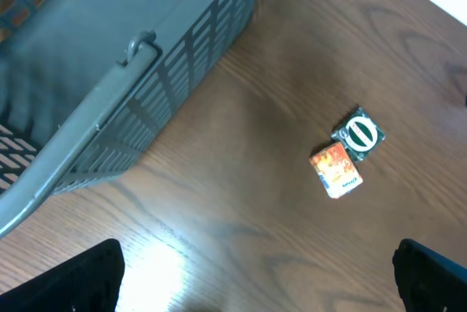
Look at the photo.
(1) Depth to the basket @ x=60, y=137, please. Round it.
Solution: 16 cm
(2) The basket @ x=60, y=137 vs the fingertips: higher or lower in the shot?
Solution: Higher
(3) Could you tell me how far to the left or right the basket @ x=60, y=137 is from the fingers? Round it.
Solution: Left 11 cm
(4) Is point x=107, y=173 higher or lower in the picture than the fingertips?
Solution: Higher
